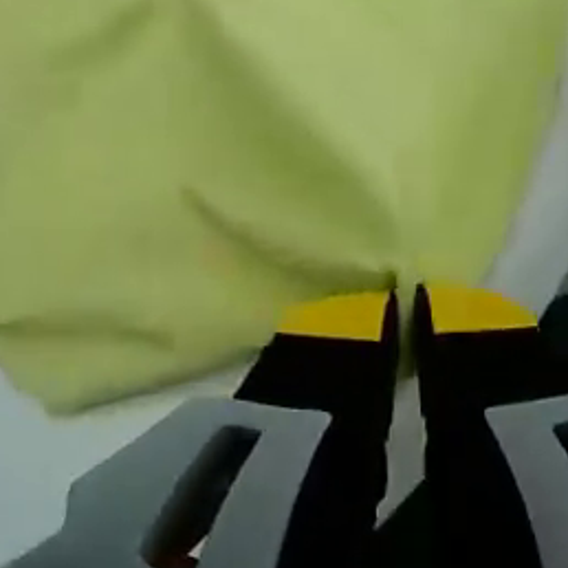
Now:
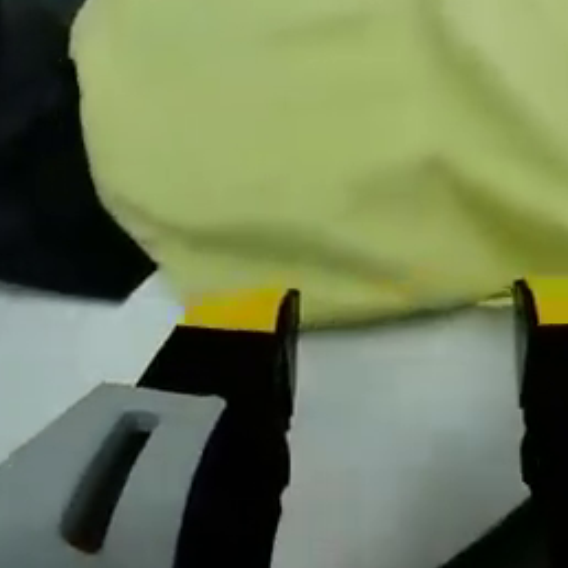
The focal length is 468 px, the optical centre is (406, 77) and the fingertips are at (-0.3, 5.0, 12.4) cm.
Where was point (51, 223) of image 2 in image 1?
out of view
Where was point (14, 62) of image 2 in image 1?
out of view
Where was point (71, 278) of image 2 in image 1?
out of view
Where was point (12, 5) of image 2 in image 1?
out of view
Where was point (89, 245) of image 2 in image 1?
out of view
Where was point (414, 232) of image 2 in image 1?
[184, 284]
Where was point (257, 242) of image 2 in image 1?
[53, 322]
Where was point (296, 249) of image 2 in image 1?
[88, 322]
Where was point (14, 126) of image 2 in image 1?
out of view
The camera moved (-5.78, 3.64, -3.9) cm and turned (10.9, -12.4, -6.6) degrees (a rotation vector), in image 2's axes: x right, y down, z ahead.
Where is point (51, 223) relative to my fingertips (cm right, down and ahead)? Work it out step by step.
In image 1: out of view, so can't triangulate
Depth ≈ 14.1 cm
Right of the camera ≈ -14.3 cm
Down from the camera ≈ 5.9 cm
Offset = (right, down, depth) − fingertips = (-14.3, 5.9, 14.1) − (-0.3, 5.0, 12.4) = (-14.0, 0.9, 1.7) cm
Is that point where the fingertips would close? no
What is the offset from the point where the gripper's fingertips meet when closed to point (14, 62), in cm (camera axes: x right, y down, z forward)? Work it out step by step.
In image 1: out of view, so can't triangulate
Depth ≈ 18.1 cm
Right of the camera ≈ -20.6 cm
Down from the camera ≈ -0.8 cm
Offset = (right, down, depth) − fingertips = (-20.6, -0.8, 18.1) − (-0.3, 5.0, 12.4) = (-20.3, -5.8, 5.7) cm
Is that point where the fingertips would close? no
